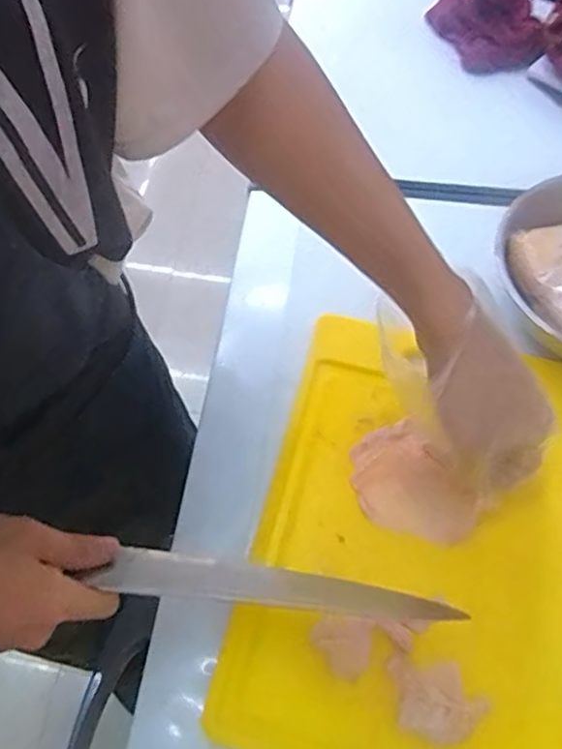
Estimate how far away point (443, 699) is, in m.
0.41
